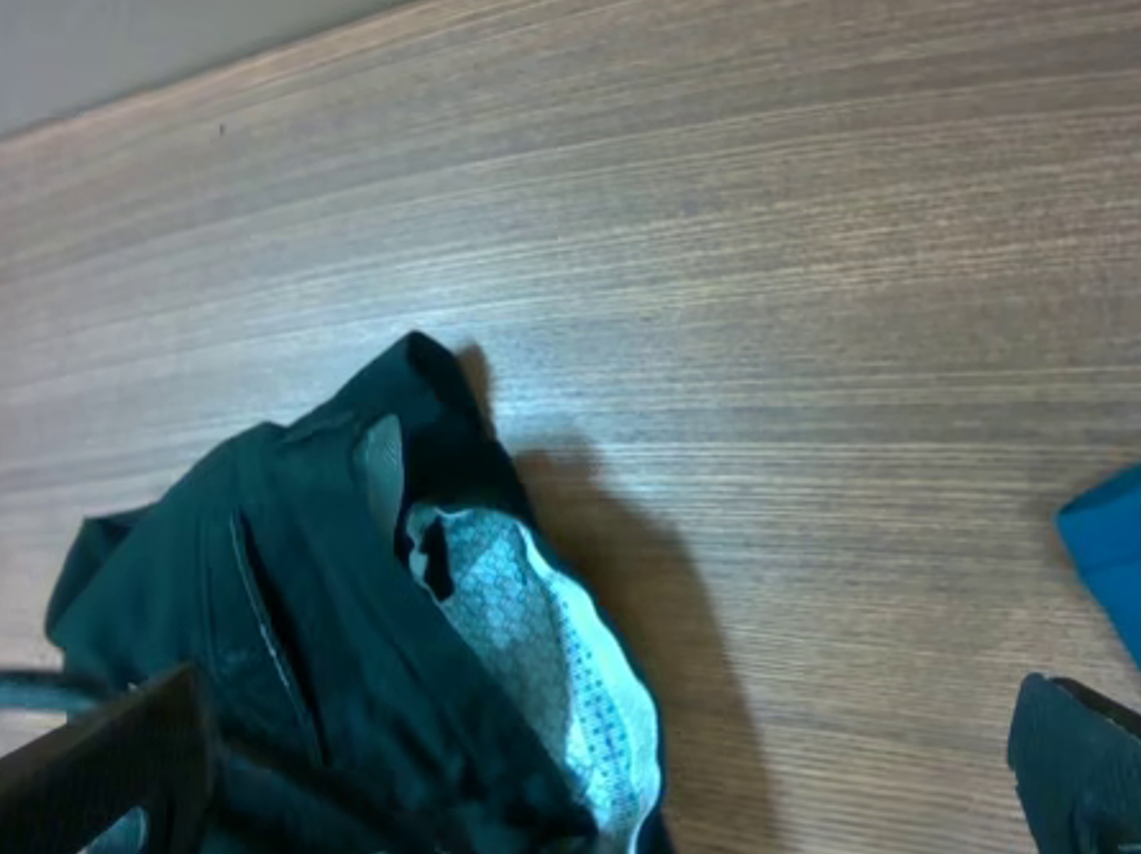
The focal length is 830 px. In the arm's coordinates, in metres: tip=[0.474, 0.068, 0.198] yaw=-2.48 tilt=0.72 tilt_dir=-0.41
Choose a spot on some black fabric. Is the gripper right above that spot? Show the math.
Black fabric: at (397, 691)
Where the gripper would land: (871, 619)
Error right in the picture ≈ -0.142 m
Error up in the picture ≈ -0.023 m
Picture right, in the arm's axes = (cos(yaw), sin(yaw)) = (cos(-2.48), sin(-2.48)) = (-0.789, -0.614)
Picture up, in the arm's axes = (-sin(yaw), cos(yaw)) = (0.614, -0.789)
Move = error right · picture right + error up · picture up = -0.142 · (-0.789, -0.614) + (-0.023) · (0.614, -0.789) = (0.098, 0.105) m
Target = tip + move = (0.474, 0.068) + (0.098, 0.105) = (0.572, 0.173) m
Length of the move = √(0.098² + 0.105²) = 0.144 m
Lined up (within 0.02 m)? 0.144 ≥ 0.02, so no
